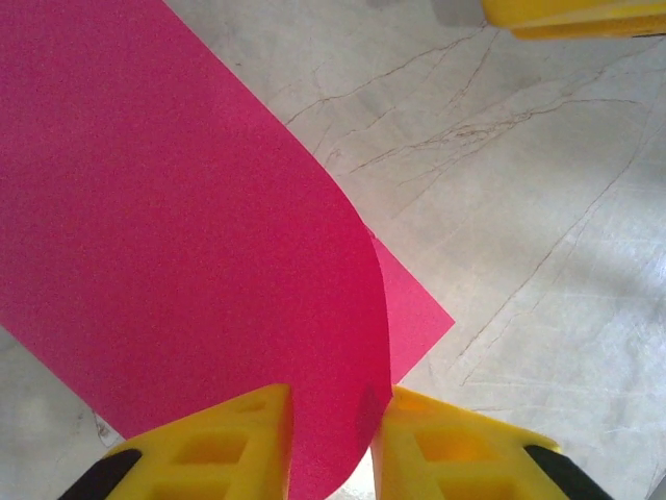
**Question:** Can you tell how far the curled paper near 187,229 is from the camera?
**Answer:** 120 millimeters

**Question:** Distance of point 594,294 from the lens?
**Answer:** 146 millimeters

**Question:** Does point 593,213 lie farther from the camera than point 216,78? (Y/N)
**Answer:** Y

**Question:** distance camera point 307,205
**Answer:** 126 millimeters

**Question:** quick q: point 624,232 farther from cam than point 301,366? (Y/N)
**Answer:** Y

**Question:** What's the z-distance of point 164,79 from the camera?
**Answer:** 119 millimeters

